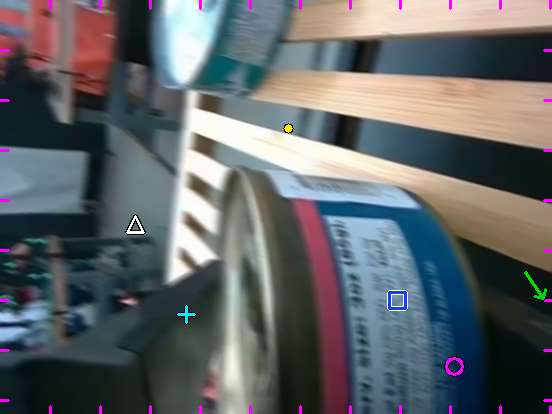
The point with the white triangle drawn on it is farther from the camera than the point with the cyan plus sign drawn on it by 4141 millimeters.
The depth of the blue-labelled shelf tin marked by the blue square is 67 millimeters.
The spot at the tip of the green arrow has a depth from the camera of 86 millimeters.
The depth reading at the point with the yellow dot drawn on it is 163 millimeters.
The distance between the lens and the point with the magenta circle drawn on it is 65 millimeters.
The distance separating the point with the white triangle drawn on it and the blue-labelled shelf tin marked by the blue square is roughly 4451 millimeters.
